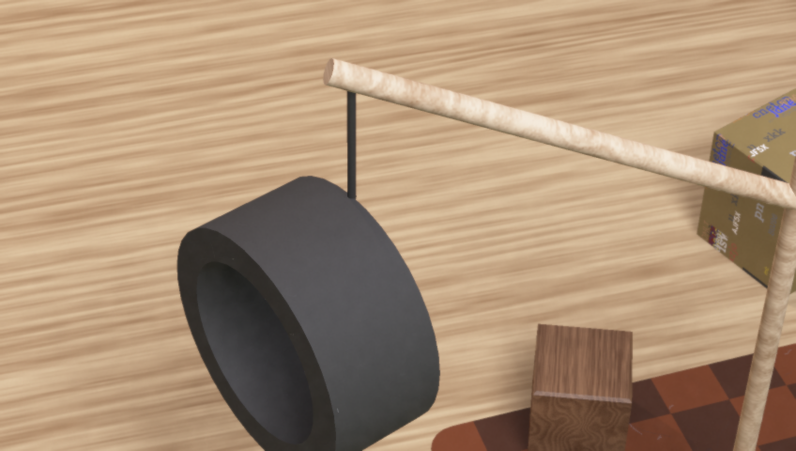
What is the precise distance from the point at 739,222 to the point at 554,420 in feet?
0.605

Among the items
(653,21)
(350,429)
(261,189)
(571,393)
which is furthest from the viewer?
(653,21)

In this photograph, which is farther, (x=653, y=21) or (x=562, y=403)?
(x=653, y=21)

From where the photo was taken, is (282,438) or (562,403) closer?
(282,438)

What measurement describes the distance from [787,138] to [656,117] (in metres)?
0.146

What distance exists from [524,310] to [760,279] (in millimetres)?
135

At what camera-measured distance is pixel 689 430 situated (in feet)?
3.123

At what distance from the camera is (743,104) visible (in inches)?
45.30

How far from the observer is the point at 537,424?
0.919 m

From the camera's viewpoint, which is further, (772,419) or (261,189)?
(261,189)

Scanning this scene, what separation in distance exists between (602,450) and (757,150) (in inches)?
7.54

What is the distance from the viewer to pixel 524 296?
1023 millimetres

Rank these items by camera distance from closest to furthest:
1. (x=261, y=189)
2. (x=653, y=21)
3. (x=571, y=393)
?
1. (x=571, y=393)
2. (x=261, y=189)
3. (x=653, y=21)

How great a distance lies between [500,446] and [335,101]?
0.294 metres

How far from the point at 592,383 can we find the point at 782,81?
343 mm

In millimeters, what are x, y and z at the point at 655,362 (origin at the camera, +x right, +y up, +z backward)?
(138, -73, -988)

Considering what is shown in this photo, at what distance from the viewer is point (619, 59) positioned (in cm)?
118.3

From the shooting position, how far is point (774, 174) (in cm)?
98.3

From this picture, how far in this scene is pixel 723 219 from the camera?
3.397 ft

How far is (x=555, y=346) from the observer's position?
3.042 feet

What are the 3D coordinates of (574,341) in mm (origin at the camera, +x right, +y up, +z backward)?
(89, -58, -930)

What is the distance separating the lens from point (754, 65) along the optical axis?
1180mm

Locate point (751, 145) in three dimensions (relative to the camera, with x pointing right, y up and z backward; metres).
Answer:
(0.192, 0.044, -1.000)
